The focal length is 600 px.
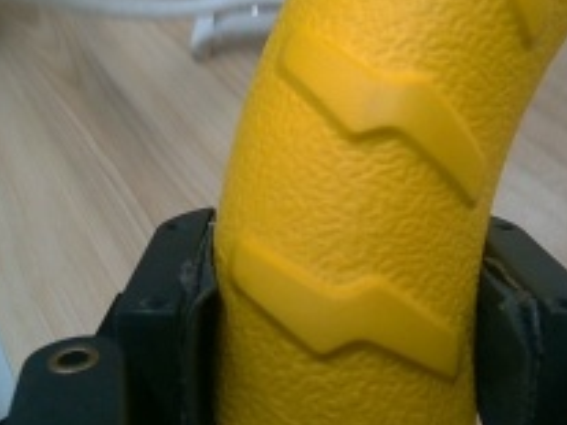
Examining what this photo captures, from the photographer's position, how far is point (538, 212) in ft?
0.657

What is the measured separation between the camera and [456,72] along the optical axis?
0.069 m

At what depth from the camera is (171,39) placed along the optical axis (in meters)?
0.318

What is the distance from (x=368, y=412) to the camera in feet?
0.243

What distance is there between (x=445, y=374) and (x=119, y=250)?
0.695 feet

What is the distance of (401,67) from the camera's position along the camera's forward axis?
0.226 feet

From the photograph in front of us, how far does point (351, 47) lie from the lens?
7.1 centimetres

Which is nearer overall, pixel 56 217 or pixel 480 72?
pixel 480 72

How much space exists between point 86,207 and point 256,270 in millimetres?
229

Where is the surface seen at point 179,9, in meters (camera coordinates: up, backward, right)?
(0.083, -0.245, -0.043)

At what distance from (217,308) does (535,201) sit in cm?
15.3

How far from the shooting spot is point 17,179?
1.036ft

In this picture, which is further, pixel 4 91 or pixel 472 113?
pixel 4 91

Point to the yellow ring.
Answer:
(349,234)

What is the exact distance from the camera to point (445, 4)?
6.8 cm

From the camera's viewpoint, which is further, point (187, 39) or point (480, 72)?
point (187, 39)

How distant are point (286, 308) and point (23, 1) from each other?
0.391m

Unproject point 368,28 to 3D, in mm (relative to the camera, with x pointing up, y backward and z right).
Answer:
(21, -70, 10)
